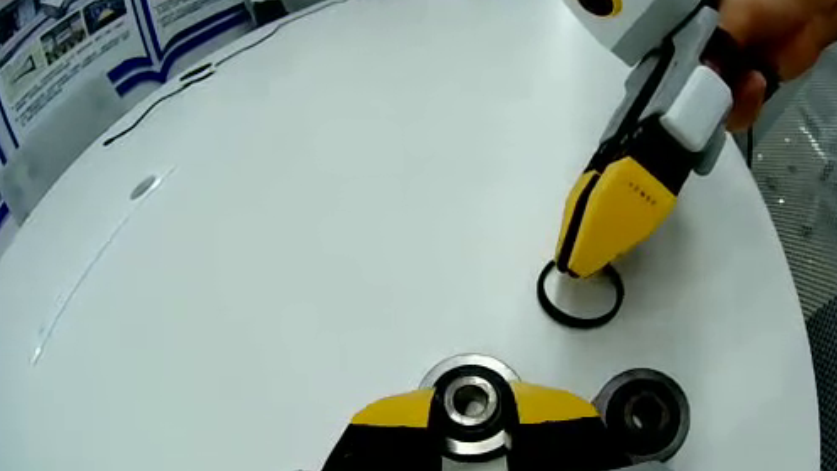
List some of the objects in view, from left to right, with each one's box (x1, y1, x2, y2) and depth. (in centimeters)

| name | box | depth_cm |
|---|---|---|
| black round bearing | [429, 365, 516, 463] | 12.4 |
| black ring | [537, 260, 624, 329] | 17.6 |
| black round bearing | [594, 370, 690, 463] | 10.9 |

